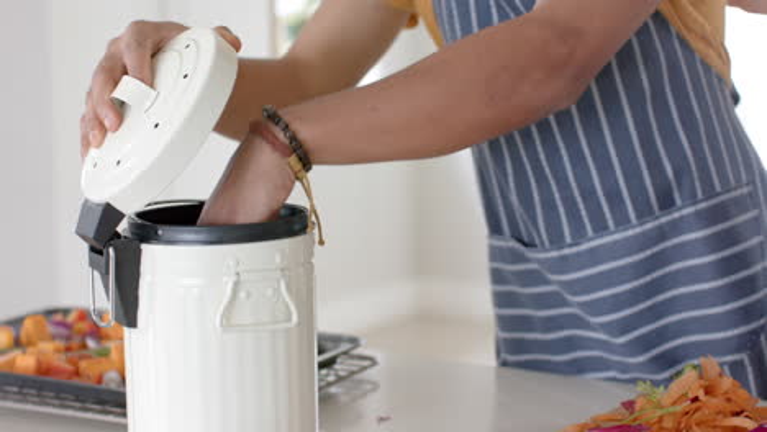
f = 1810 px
Measure the bin lid latch located at (112, 262) to the black bin rim located at (194, 234), straight line. Answer in metres. Just the number.
0.09
Is the separation between the bin lid latch located at (112, 262) and the camera under 4 m?
Yes.
Do you think the spot at pixel (677, 66) or the black bin rim located at (194, 234) is closer to the camera?
black bin rim located at (194, 234)
Please tell me the depth of the spot at pixel (145, 189) as seen from the camera. Answer in metres. Just the number.
1.51
Along the viewing direction, how far away is the spot at pixel (251, 329) (metres)? Just the number.
1.53
what is distance of the spot at pixel (476, 0) to the camera
Answer in metres. Just the number.
2.08
